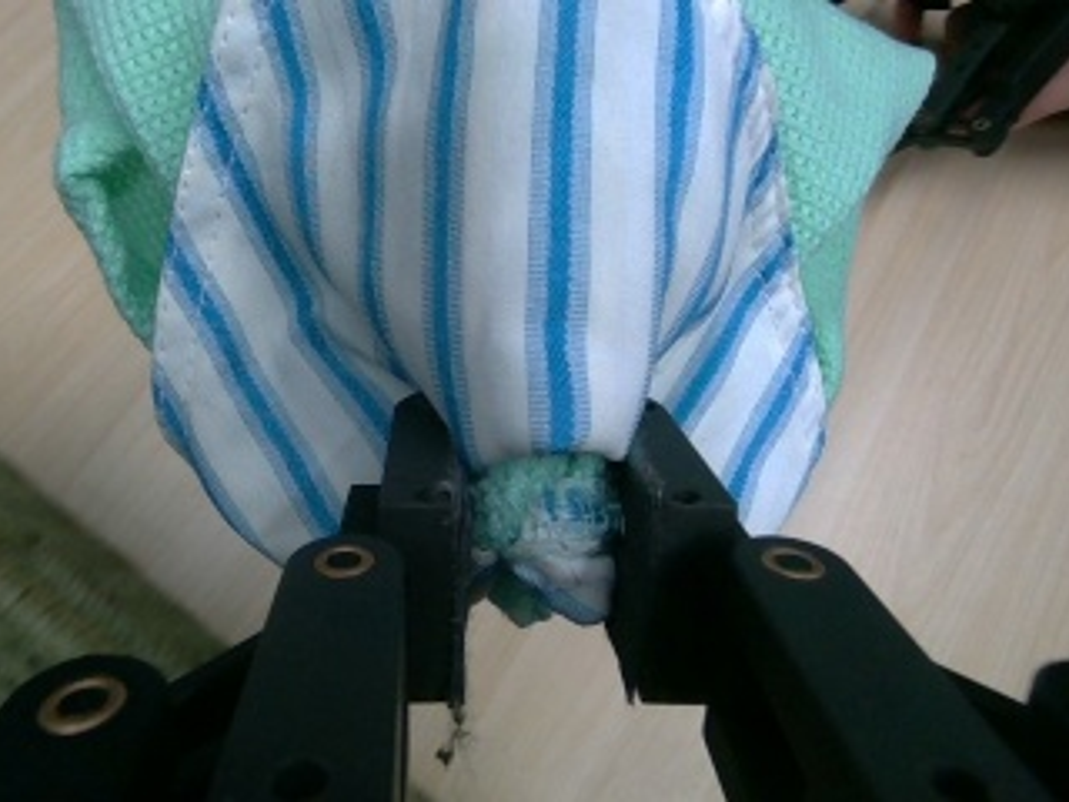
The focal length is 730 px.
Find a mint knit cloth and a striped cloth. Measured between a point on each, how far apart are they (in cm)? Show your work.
Mint knit cloth: at (853, 78), depth: about 11.1 cm
Striped cloth: at (482, 222), depth: about 7.9 cm
Offset across the image: about 6.6 cm
Depth offset = 11.1 - 7.9 = 3.2 cm
Distance = sqrt(offset across the image^2 + depth offset^2) = sqrt(6.6^2 + 3.2^2) = 7.3 cm
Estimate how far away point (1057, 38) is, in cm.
27.9
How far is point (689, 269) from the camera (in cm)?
8.8
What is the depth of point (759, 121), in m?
0.095
